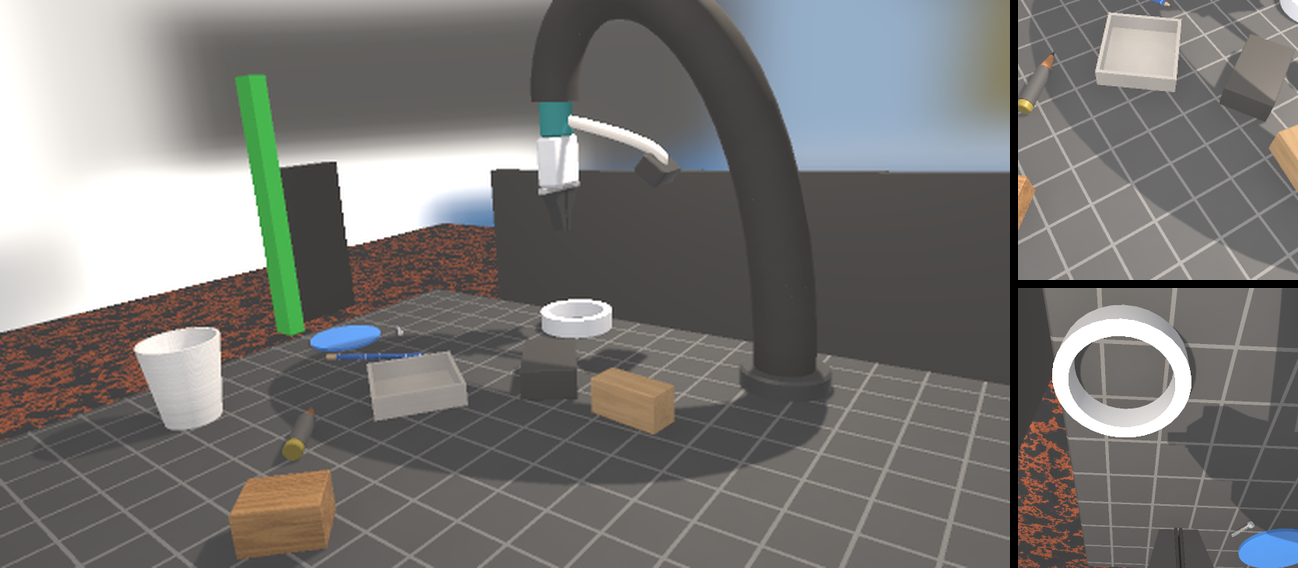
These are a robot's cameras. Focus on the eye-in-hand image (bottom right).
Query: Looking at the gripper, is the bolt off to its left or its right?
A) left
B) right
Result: B
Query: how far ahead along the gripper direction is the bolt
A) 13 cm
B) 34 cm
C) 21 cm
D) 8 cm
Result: A
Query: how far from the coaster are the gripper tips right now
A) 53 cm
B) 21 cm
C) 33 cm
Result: C
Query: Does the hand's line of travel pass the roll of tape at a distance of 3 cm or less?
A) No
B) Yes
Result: A
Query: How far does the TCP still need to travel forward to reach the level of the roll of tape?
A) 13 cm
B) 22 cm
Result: A
